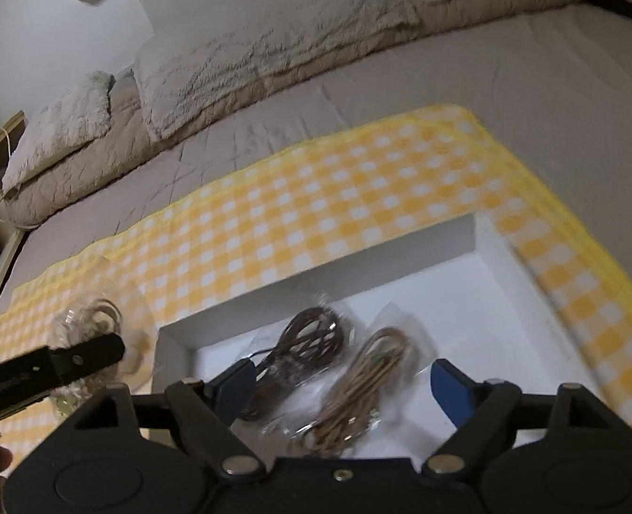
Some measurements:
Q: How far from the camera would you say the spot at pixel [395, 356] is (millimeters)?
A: about 239 millimeters
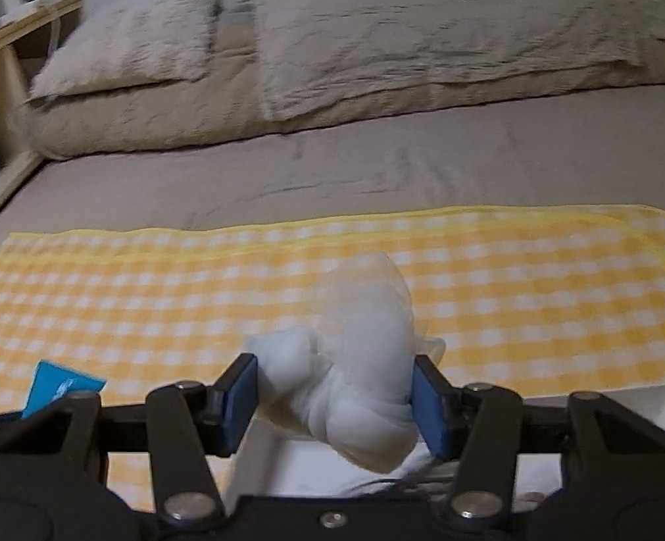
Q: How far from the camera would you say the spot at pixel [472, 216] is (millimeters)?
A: about 536 millimeters
